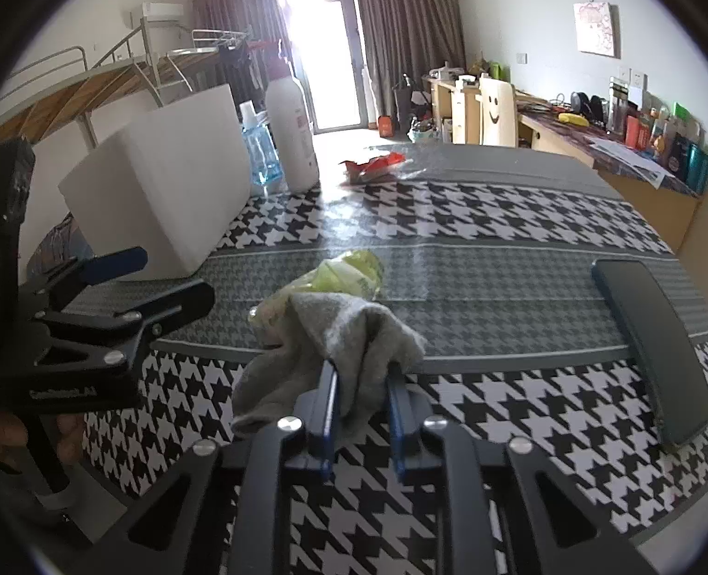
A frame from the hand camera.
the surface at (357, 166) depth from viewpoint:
0.32 m.
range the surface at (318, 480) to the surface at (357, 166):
0.32 m.
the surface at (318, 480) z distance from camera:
0.07 m.
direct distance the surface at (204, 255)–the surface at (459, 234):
0.24 m.
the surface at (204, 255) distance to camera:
0.25 m.
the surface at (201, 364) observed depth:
0.17 m.
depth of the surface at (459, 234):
0.23 m.
